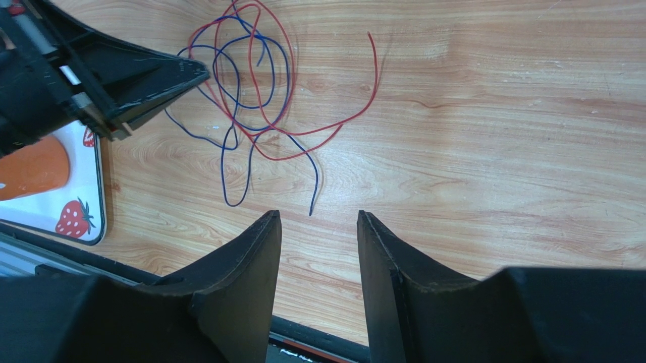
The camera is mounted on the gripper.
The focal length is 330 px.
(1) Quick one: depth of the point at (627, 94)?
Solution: Close to 22.7 centimeters.
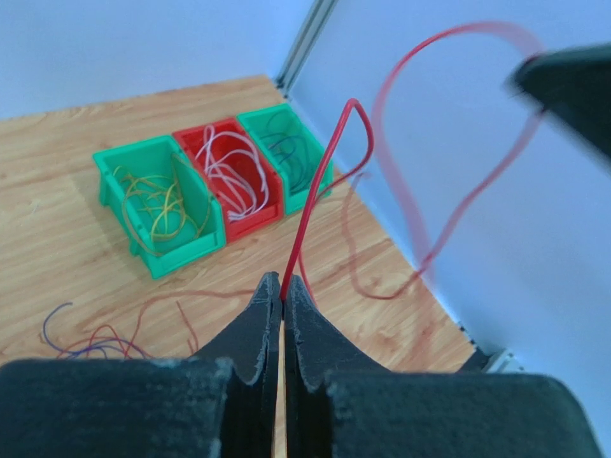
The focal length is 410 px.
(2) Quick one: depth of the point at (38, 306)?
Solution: Close to 48.5 centimeters.
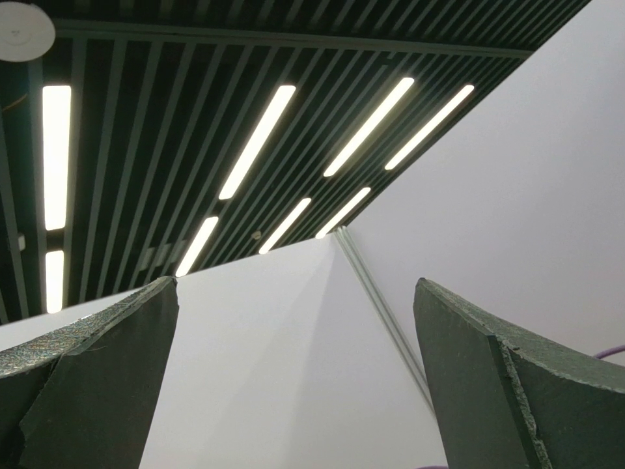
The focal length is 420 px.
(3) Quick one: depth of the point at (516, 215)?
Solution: Close to 91.6 centimeters.
